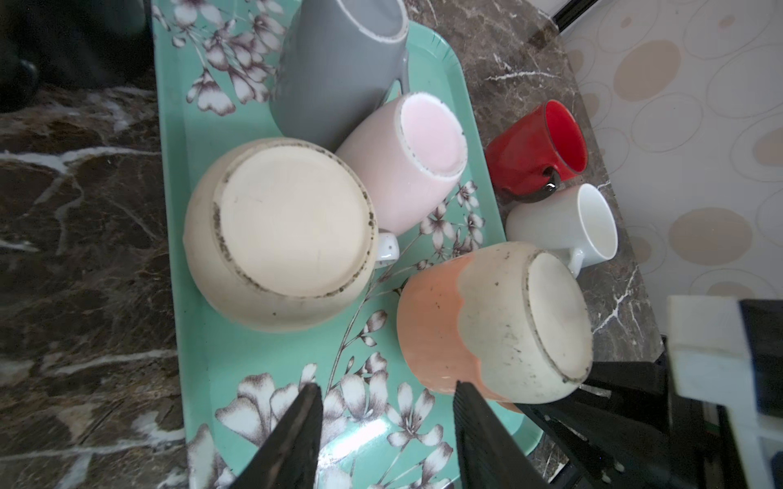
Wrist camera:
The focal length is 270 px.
(1) The mug: left or right of the hand?
[A] left
[B] right
Solution: B
(2) how much further forward from the fingertips to the mug
[A] 0.7 in
[B] 1.2 in
[C] 3.2 in
[D] 1.9 in
Solution: D
